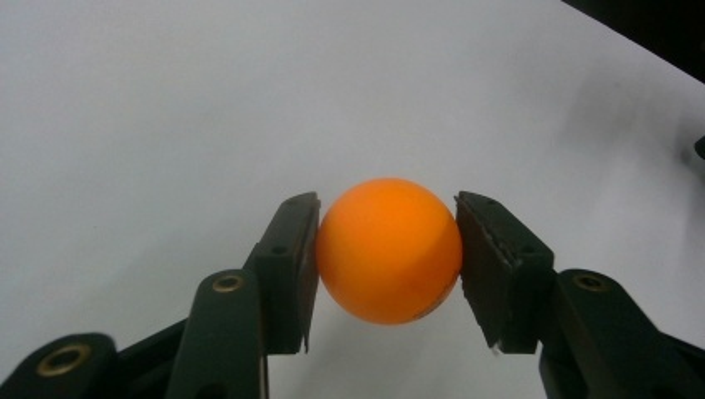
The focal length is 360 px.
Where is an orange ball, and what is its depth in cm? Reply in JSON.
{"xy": [388, 238], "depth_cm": 8.2}
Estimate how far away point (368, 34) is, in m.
0.271
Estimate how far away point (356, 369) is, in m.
0.155
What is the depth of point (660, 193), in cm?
25.4
